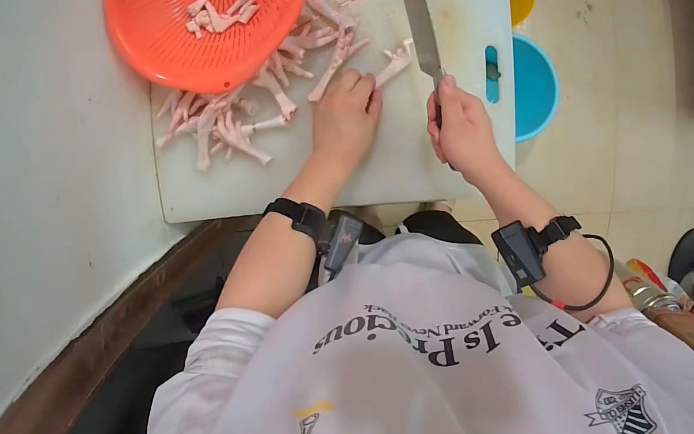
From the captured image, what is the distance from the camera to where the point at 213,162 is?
53.4 centimetres

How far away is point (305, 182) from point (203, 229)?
0.422 metres

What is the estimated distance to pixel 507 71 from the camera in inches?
19.54

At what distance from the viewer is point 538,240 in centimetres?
34.5

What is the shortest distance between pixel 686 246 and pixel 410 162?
2.309 m

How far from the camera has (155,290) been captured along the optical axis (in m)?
0.532

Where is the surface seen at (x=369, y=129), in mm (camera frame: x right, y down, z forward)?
(27, -118, 466)

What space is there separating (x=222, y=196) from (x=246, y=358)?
0.344 m

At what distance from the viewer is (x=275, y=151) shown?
53.7cm

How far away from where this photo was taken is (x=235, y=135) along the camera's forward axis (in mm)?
495

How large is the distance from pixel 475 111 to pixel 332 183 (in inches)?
7.53

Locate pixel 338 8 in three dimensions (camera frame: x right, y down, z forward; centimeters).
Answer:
(-2.7, -32.5, 48.4)

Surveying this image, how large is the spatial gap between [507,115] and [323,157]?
30.8 centimetres

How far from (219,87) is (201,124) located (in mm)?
74

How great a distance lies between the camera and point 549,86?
3.151 ft

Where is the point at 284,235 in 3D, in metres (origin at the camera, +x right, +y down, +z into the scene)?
(-0.069, 0.019, 0.387)

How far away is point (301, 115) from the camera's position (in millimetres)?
532

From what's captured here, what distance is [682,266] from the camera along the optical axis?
4.947 feet
